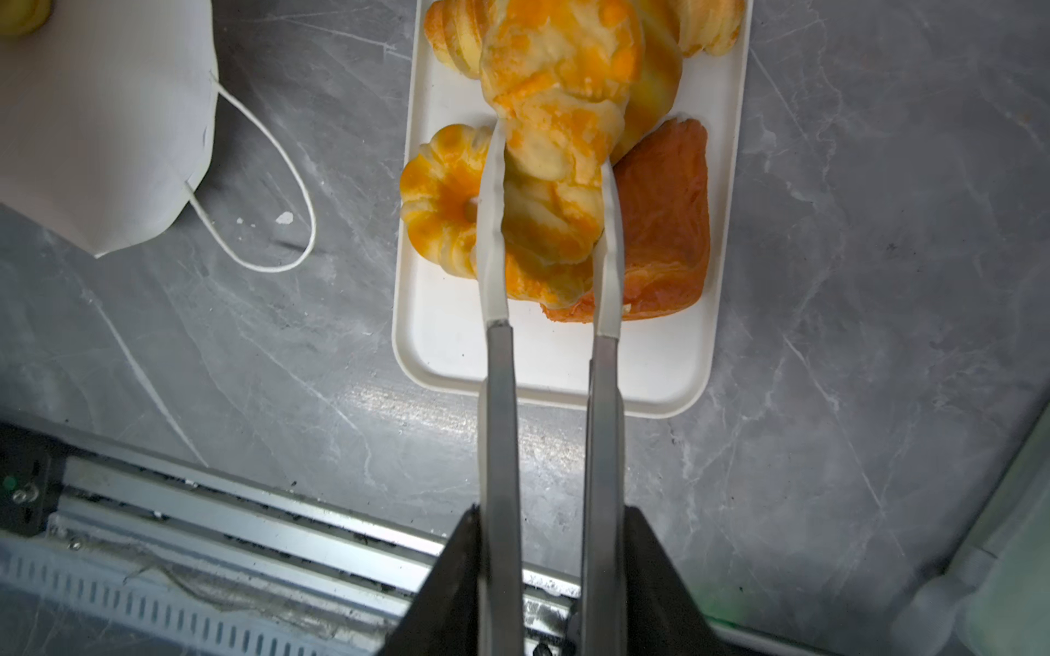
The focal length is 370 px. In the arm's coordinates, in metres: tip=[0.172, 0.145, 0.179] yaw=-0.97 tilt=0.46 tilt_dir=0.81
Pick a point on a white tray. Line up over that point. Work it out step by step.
White tray: at (439, 331)
Where the gripper would land: (545, 527)
Gap right in the picture ~ -0.094 m
Gap up in the picture ~ 0.038 m
Picture right, in the arm's axes = (cos(yaw), sin(yaw)) = (cos(-0.97), sin(-0.97)) = (0.565, -0.825)
Picture up, in the arm's axes = (-sin(yaw), cos(yaw)) = (0.825, 0.565)
Move = gap right * picture right + gap up * picture up = -0.094 * (0.565, -0.825) + 0.038 * (0.825, 0.565) = (-0.022, 0.099) m
Target = tip + move = (0.172, 0.145) + (-0.022, 0.099) = (0.150, 0.244) m
Length of the move = sqrt((-0.022)**2 + 0.099**2) = 0.101 m
Lined up to begin with (within 0.02 m)? 0.101 >= 0.02, so no
